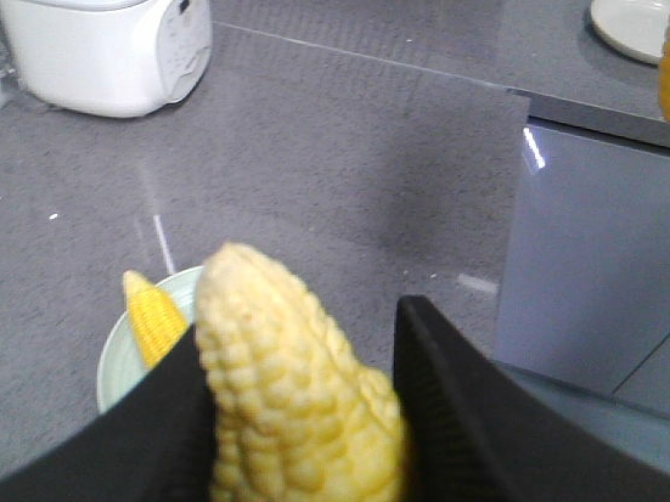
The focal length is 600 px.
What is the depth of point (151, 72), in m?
0.685
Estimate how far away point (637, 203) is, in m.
0.921
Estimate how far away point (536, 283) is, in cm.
111.0
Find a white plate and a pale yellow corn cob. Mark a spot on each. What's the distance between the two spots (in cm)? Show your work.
White plate: at (629, 18), depth ≈ 96.6 cm
Pale yellow corn cob: at (159, 323), depth ≈ 50.9 cm
Difference in the image plane ≈ 74.0 cm
Depth difference = 96.6 − 50.9 = 45.7 cm
Distance = √(difference in the image plane² + depth difference²) = √(74.0² + 45.7²) = 87.0 cm
